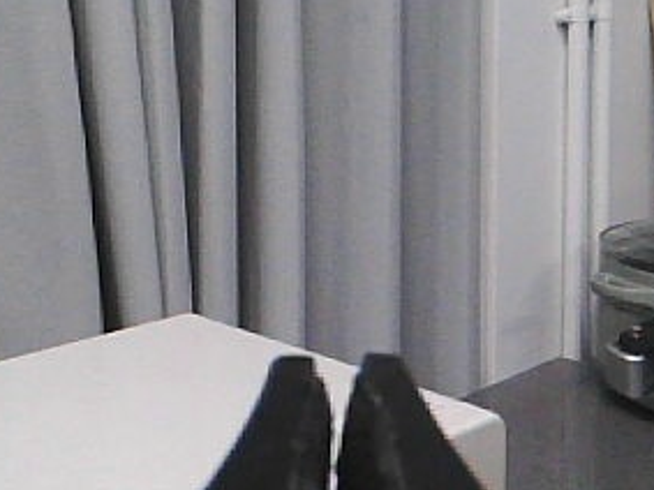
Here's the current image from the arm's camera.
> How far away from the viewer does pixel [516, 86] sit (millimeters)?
Estimated at 1055mm.
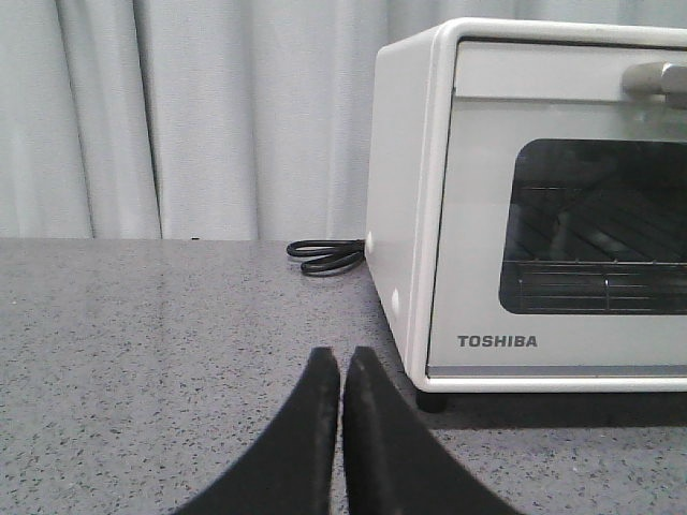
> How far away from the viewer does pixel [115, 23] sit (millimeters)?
Estimated at 544mm.
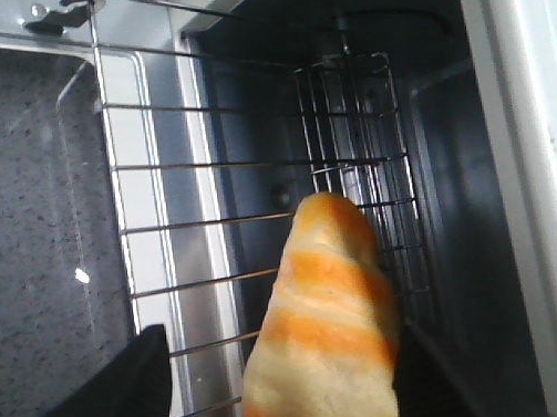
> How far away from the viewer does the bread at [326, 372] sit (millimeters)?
Estimated at 184mm.
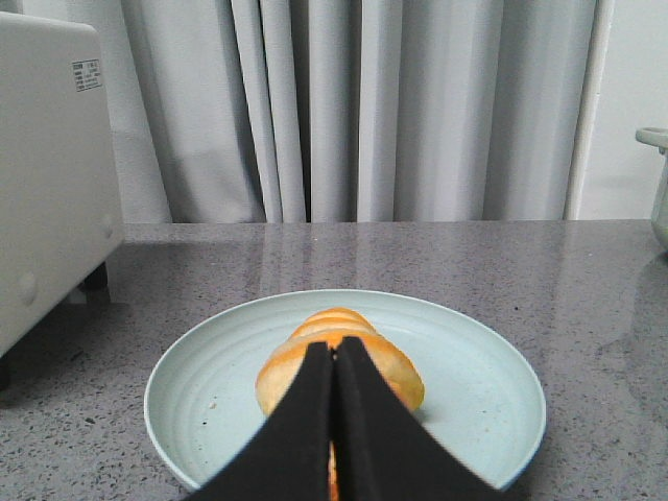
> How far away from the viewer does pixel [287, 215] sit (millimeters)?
Estimated at 629mm.
